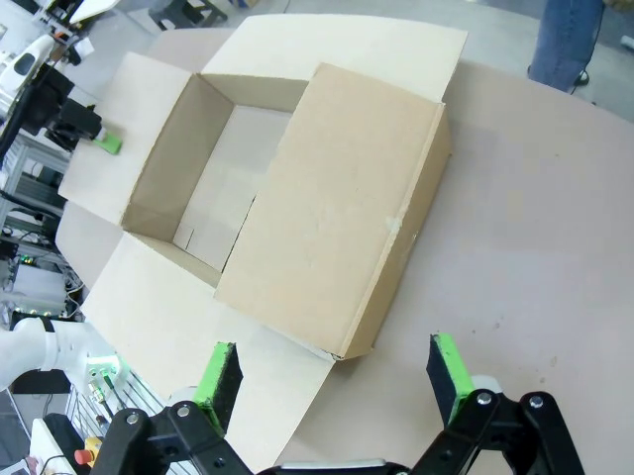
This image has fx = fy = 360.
What's the 3D distance the spot at pixel [454, 49] to the spot at pixel [436, 169]? Tell me briefly.
Around 13.6 cm, point to point.
Which of the spot at pixel [32, 216] or the spot at pixel [583, 385] is the shorter distance from the camera? Tell me briefly.
The spot at pixel [583, 385] is closest.
the camera and the spot at pixel [436, 169] more than 70 cm apart?
No.
How far is the spot at pixel [454, 49] from me, looking through this camera? Tell me briefly.
The camera is 32.6 cm from the spot at pixel [454, 49].
